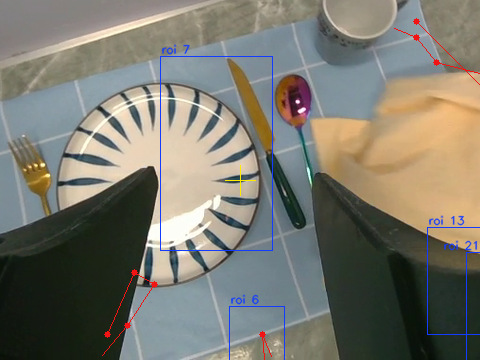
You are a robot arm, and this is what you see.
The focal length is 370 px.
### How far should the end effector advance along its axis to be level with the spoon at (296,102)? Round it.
around 19 cm

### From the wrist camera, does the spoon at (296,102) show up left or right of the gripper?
right

